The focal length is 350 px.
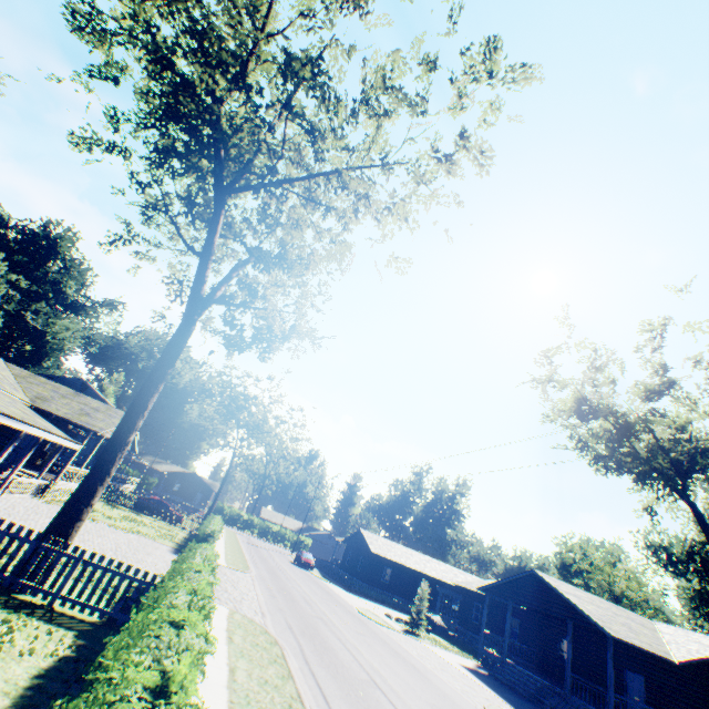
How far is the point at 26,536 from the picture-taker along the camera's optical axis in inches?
350

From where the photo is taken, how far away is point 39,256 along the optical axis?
169ft

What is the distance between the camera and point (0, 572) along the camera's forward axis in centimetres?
852

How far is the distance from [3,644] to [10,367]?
1100 inches

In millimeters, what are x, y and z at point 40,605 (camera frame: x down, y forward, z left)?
(5961, 8422, 7461)

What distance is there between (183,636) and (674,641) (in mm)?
30566

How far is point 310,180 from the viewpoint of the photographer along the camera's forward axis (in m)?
12.8

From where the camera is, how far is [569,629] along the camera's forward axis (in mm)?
20828

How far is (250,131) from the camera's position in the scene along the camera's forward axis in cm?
1348

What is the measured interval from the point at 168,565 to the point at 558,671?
27582 millimetres

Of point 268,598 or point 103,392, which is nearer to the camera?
point 268,598

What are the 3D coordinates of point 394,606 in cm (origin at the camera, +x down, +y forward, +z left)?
(2748, 3866, -441)

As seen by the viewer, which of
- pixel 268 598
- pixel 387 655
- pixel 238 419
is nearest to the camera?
pixel 387 655

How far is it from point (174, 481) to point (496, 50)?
8780 cm

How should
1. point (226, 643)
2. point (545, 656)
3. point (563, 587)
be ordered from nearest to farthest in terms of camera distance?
point (226, 643)
point (563, 587)
point (545, 656)

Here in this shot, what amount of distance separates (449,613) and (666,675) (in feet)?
79.5

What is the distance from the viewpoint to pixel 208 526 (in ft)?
78.0

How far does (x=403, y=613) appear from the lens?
38.5 m

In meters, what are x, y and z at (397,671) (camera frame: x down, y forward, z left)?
(13.34, 14.90, -1.79)

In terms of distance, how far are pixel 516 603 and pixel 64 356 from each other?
60.6 meters

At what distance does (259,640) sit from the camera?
1166cm

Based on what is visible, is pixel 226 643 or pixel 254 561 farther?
pixel 254 561

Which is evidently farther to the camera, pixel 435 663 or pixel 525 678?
pixel 525 678
